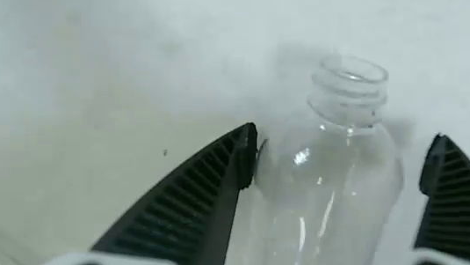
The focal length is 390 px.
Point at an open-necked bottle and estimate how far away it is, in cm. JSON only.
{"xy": [329, 193], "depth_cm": 13.3}
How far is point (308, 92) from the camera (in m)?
0.13
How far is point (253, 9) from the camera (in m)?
0.12
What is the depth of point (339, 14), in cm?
11.7
